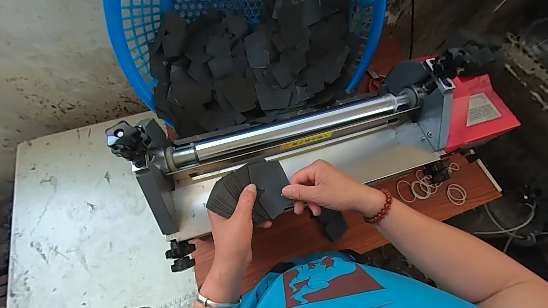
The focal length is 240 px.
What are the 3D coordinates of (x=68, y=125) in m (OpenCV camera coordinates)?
(-0.635, -0.088, 0.727)

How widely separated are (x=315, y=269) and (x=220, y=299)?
12.8 cm

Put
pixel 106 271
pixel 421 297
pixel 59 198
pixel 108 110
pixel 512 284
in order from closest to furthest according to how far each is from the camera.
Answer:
pixel 421 297
pixel 512 284
pixel 106 271
pixel 59 198
pixel 108 110

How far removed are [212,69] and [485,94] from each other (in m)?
0.627

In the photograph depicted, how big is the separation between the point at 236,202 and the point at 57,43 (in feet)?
1.848

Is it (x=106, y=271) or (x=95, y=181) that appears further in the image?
(x=95, y=181)

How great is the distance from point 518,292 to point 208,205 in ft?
1.247

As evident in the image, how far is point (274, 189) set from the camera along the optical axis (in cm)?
35.8

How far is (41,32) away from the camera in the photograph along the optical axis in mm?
489

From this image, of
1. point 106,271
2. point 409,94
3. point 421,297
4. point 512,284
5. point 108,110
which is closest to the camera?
point 421,297

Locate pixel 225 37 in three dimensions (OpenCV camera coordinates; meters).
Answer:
(-0.108, -0.258, 0.520)

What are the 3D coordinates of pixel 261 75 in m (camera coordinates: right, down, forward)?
(-0.032, -0.195, 0.587)

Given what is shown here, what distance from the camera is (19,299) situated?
1.610 feet

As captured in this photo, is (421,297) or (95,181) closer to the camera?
(421,297)

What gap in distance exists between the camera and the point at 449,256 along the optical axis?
1.007 ft

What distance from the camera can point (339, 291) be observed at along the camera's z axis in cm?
24.5

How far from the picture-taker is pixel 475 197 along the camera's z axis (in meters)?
0.622

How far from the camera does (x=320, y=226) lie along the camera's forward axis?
579 mm

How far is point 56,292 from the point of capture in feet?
1.646

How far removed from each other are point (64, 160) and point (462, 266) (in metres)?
0.855

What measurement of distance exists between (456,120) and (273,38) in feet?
1.439

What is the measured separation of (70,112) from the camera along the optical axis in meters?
0.691

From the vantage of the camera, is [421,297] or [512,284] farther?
[512,284]
